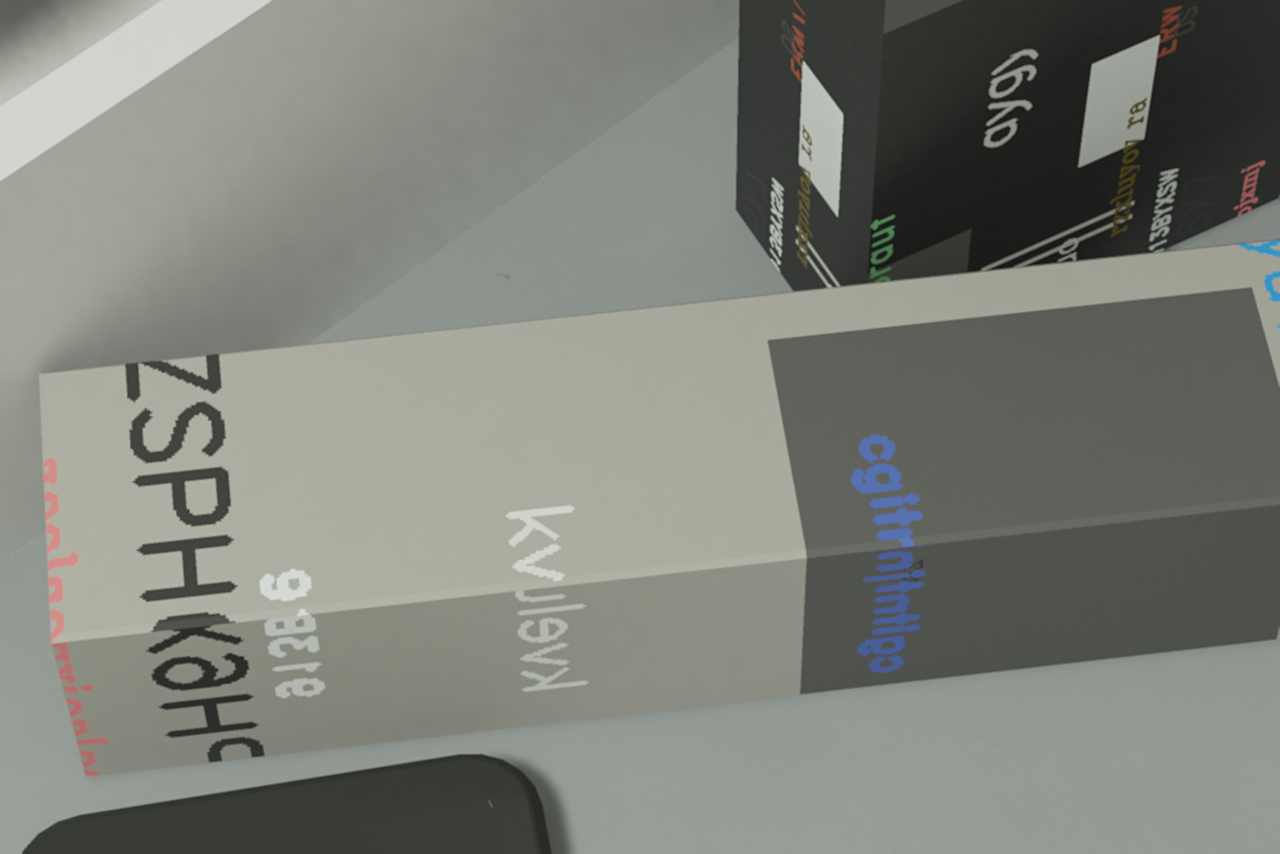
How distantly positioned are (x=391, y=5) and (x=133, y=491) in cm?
7.6

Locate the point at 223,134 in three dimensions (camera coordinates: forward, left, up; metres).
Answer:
(0.514, 0.056, 0.039)

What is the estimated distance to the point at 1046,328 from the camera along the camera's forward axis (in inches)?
20.40

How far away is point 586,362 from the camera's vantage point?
51.6 centimetres

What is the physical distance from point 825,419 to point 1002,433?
2.4 cm

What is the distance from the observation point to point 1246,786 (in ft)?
1.700

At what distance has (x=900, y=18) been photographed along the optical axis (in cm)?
49.2

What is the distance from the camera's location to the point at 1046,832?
1.688 feet

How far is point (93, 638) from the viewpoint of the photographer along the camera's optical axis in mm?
492

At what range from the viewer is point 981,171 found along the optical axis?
0.529 m

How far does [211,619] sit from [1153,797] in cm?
13.0

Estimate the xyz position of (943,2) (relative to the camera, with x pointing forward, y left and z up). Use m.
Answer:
(0.494, -0.039, 0.055)

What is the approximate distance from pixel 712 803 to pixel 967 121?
0.325 feet

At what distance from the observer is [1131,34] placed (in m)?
0.522

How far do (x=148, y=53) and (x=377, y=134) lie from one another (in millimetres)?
52

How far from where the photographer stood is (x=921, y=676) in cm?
52.6

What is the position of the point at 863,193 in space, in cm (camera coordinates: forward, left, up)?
(52.3, -3.1, 3.2)

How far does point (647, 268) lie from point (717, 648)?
0.258 ft
